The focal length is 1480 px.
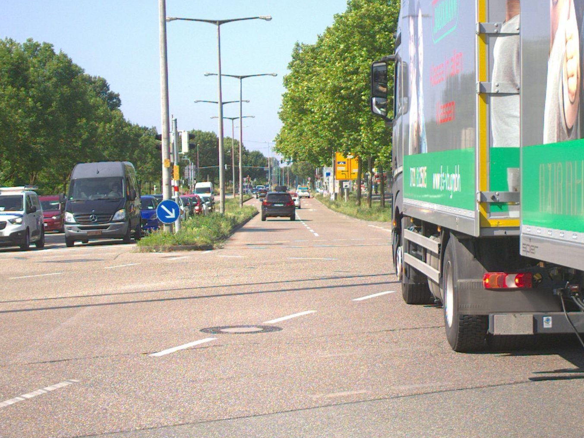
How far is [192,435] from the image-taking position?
933 cm

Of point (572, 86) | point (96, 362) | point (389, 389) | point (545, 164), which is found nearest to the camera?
point (572, 86)

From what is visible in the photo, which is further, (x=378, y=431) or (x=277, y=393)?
(x=277, y=393)

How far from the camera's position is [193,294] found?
2025cm

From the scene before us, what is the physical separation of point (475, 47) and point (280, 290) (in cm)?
1023

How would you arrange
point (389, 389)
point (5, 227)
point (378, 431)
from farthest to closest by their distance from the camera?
point (5, 227) → point (389, 389) → point (378, 431)

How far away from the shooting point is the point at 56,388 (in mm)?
11468

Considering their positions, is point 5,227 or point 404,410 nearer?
point 404,410

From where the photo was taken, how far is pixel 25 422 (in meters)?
9.89

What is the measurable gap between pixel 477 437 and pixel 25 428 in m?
2.95

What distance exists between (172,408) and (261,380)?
1345mm

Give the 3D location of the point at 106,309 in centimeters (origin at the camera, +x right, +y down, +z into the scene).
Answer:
(-229, 111, 1827)

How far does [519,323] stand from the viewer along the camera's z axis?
1063cm

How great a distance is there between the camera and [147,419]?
391 inches

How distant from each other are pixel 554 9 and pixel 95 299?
12.3 metres

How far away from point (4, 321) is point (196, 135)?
23.0 m

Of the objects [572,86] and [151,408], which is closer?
[572,86]

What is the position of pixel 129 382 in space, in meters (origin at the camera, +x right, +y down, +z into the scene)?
(-1.27, 1.27, 11.58)

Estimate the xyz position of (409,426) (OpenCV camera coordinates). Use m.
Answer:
(0.74, 1.29, 9.28)

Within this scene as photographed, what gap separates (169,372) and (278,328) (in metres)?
3.62

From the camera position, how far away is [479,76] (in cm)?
1053

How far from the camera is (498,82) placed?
413 inches

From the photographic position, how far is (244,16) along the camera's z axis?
72.5 metres
